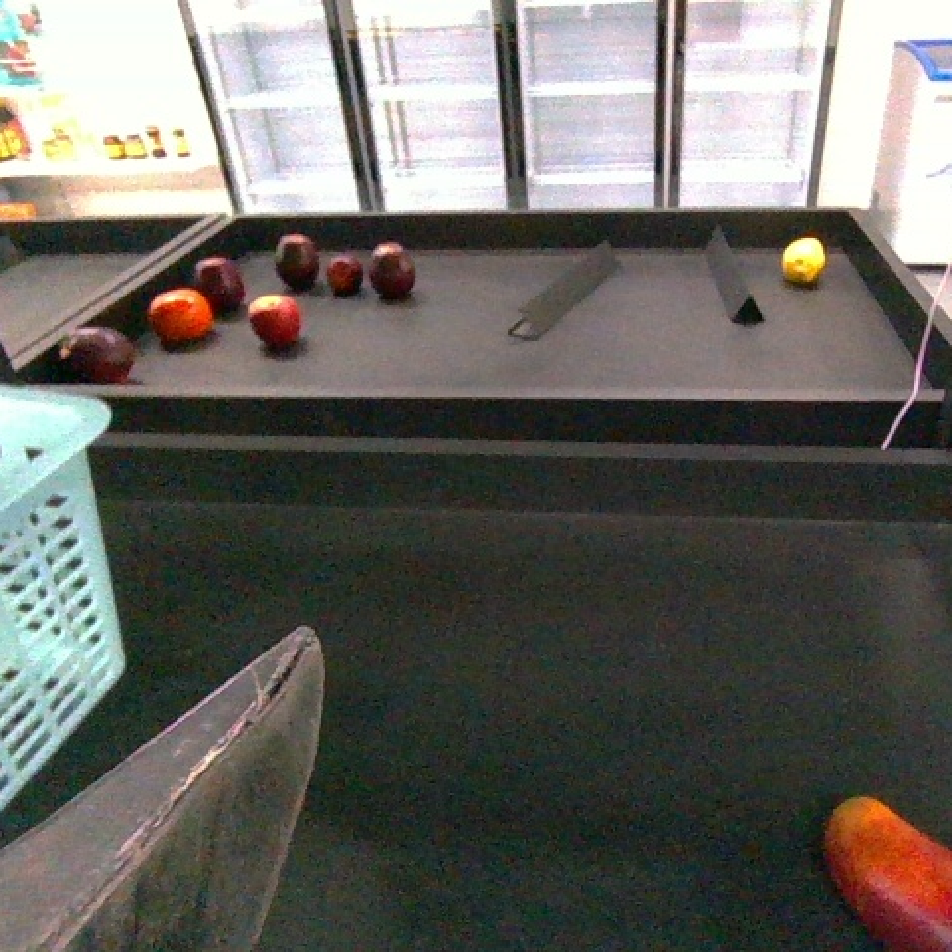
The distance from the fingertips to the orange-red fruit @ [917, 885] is 42.2 centimeters.
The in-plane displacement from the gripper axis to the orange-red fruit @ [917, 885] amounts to 17.5 centimeters right and 33.5 centimeters down.
